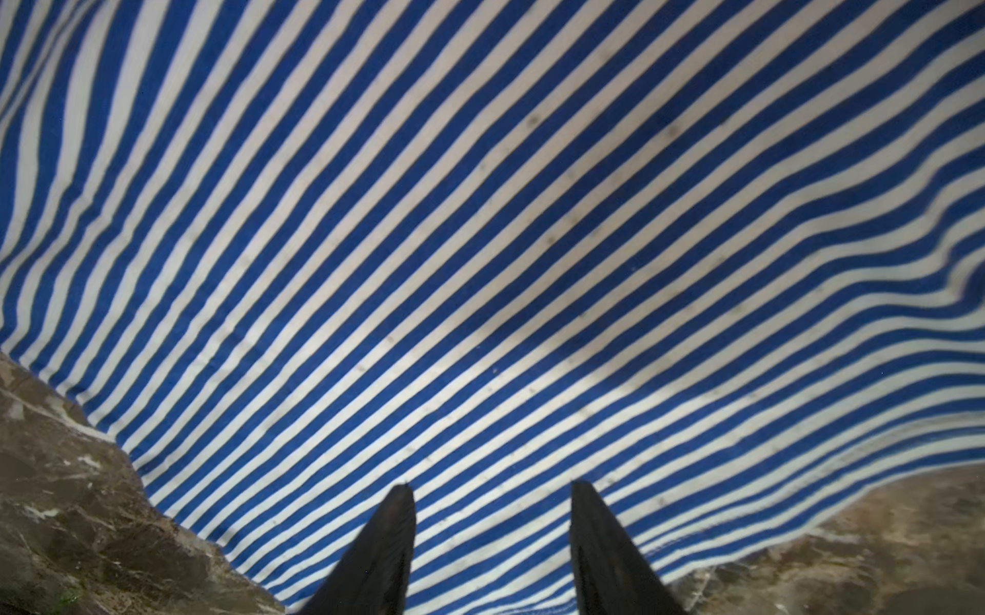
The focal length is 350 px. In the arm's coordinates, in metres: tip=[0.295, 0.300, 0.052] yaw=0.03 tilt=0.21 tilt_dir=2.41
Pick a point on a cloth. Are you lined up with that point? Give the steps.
Cloth: at (477, 250)
Where the gripper would land: (510, 412)
Offset right in the image ≈ -0.012 m
Offset up in the image ≈ 0.058 m
Image right, in the arm's axes = (cos(yaw), sin(yaw)) = (cos(0.03), sin(0.03)) = (1.000, 0.030)
Image up, in the arm's axes = (-sin(yaw), cos(yaw)) = (-0.030, 1.000)
Move = offset right * image right + offset up * image up = -0.012 * (1.000, 0.030) + 0.058 * (-0.030, 1.000) = (-0.014, 0.058) m
Goal = tip + move = (0.295, 0.300) + (-0.014, 0.058) = (0.281, 0.358) m
Distance to move = sqrt((-0.014)^2 + 0.058^2) = 0.060 m
Lined up (within 0.02 m)? 0.060 >= 0.02, so no
